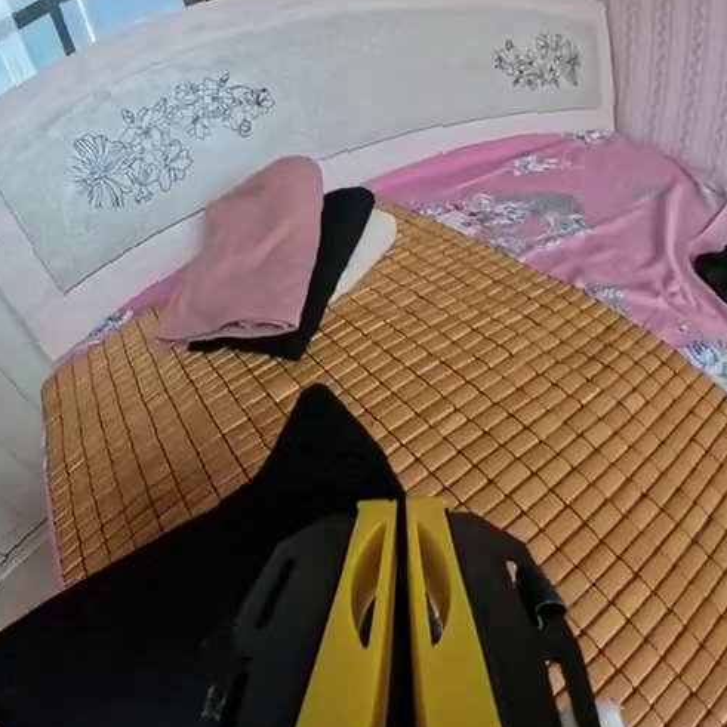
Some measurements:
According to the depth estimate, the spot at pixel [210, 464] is 55.8 cm from the camera.
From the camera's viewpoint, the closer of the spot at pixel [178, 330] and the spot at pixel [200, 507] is the spot at pixel [200, 507].
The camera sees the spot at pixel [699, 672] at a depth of 24.8 cm.
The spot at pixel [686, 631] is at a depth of 28.5 cm.
